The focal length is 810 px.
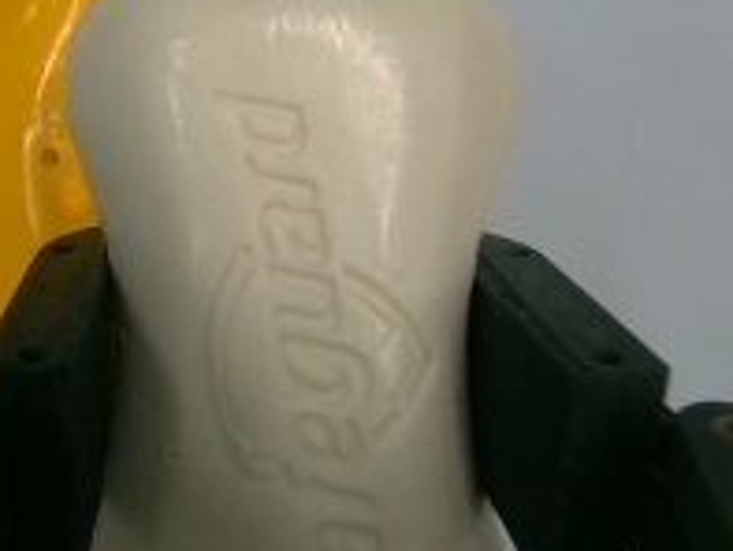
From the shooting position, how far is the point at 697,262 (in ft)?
0.729

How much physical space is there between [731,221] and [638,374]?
0.173 m

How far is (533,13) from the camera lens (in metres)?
0.220

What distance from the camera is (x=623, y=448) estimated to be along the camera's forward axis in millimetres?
70

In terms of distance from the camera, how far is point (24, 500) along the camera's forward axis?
65mm

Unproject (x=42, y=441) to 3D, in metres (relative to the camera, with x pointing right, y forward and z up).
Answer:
(-0.027, 0.064, -0.014)

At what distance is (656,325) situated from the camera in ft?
0.713

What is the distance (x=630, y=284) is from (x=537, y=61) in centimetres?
6.1

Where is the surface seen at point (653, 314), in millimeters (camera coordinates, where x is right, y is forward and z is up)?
(69, 217, -9)

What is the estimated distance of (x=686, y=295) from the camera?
8.67 inches

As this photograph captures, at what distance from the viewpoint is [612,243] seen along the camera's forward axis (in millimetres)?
216

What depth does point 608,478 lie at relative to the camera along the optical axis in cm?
7.1

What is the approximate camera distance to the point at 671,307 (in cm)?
21.9

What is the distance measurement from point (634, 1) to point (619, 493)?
190 mm

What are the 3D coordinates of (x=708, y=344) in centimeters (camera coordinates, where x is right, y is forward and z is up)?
(8.3, 22.1, -1.7)
